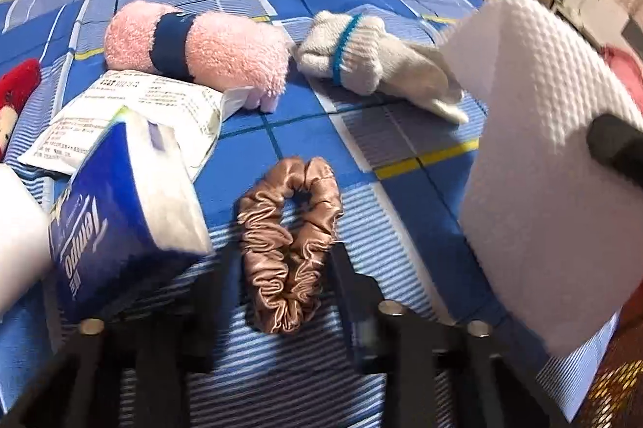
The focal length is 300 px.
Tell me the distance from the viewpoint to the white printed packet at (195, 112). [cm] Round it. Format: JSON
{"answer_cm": 14}

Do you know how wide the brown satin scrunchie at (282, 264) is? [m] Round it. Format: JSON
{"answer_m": 0.04}

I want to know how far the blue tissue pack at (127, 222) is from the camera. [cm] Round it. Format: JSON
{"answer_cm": 7}

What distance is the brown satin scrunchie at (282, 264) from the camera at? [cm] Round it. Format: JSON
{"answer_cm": 11}

